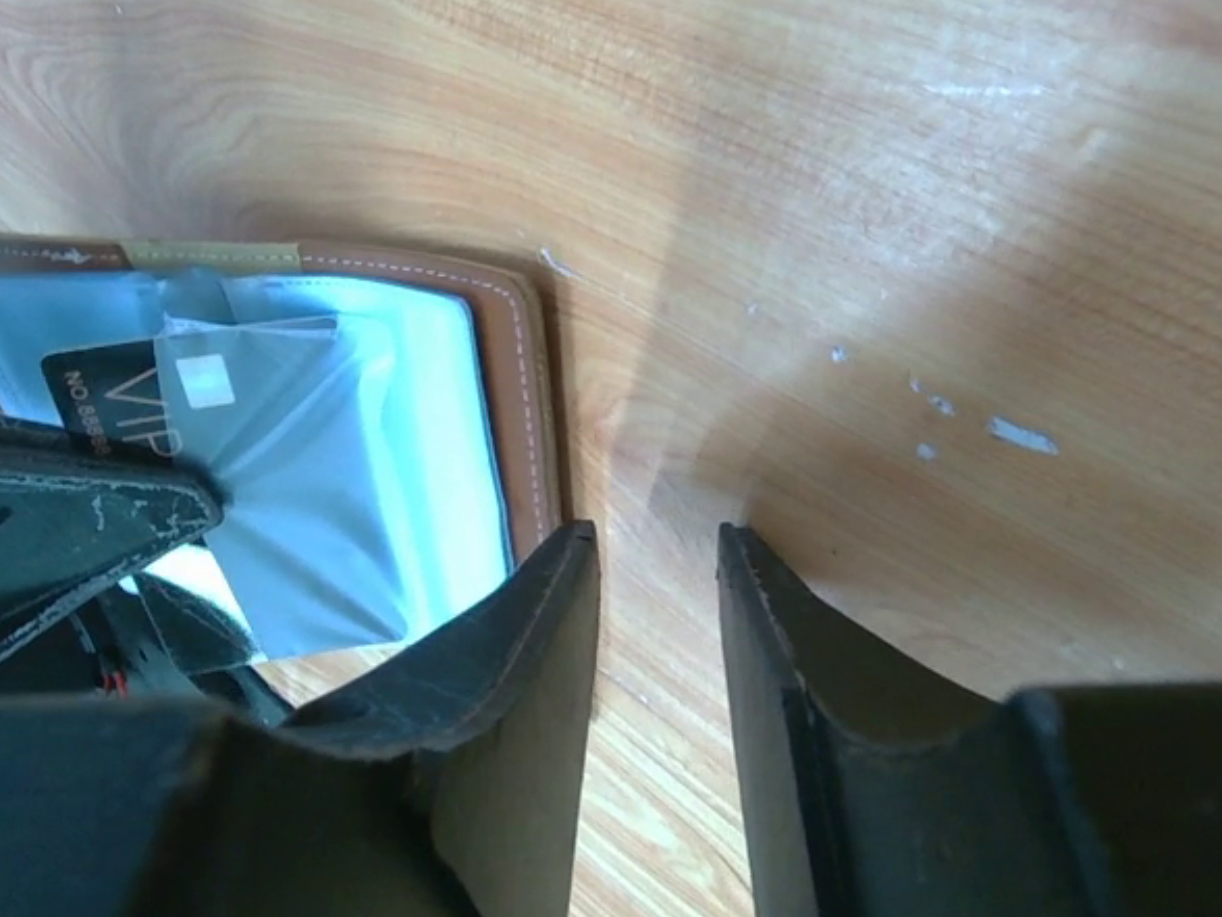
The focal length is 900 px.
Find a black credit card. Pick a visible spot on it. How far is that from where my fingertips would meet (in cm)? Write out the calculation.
Where the fingertips would meet: pixel (632, 546), depth ~ 14.9 cm
Black credit card: pixel (125, 398), depth ~ 16.9 cm
Ahead = object depth - fingertip depth = 16.9 - 14.9 = 2.0 cm
Right of the fingertips ~ -9.8 cm
Down from the fingertips ~ -2.6 cm
Total distance = sqrt(ahead**2 + right**2 + down**2) = sqrt(2.0**2 + (-9.8)**2 + (-2.6)**2) = 10.3 cm
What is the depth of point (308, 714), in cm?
7.2
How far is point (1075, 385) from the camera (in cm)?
10.9
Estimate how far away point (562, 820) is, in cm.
9.6
